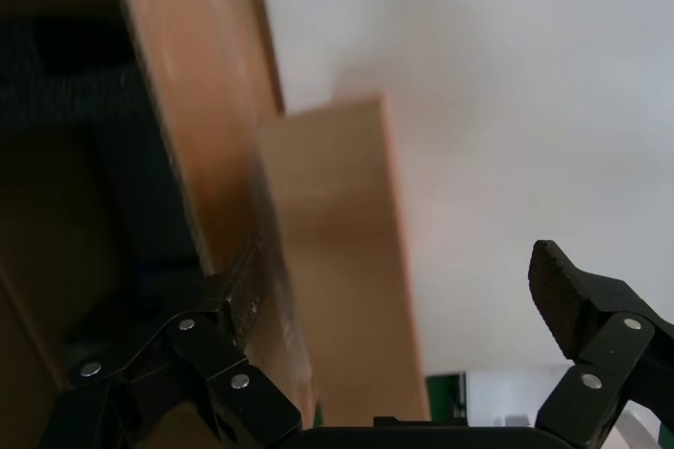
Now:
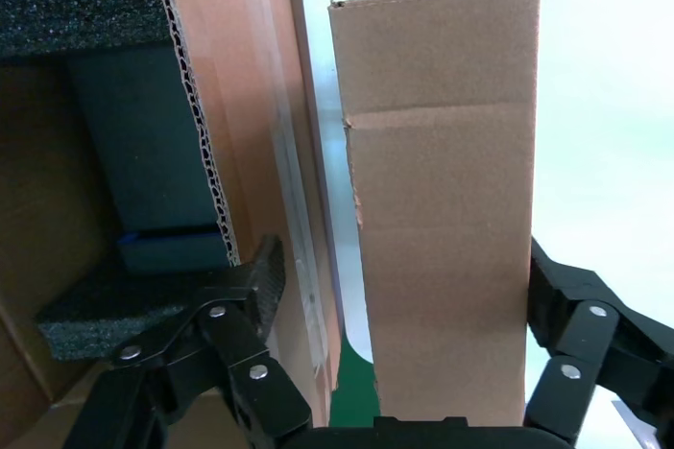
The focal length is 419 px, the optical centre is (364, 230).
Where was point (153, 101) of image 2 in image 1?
[158, 148]
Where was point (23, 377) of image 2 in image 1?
[51, 391]
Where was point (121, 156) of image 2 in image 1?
[132, 196]
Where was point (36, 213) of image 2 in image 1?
[62, 248]
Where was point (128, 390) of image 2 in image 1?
on the gripper
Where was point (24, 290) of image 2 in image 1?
[52, 315]
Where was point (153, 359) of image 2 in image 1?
on the gripper
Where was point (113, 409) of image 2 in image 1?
on the gripper
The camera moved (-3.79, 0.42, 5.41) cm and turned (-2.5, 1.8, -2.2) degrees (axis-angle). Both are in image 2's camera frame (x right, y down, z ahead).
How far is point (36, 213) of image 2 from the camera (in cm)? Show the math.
In image 1: (62, 248)
Lens distortion: small
With the camera's turn undone = (62, 248) rotated by (2.5, -1.8, 2.2) degrees = (42, 218)
Parallax in x = 42 − 36 = 6 px, too small to triangulate
Estimated depth ≈ 40.3 cm
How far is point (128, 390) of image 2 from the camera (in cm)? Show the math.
In image 1: it moves with the camera, so can't triangulate
Estimated depth ≈ 8.8 cm
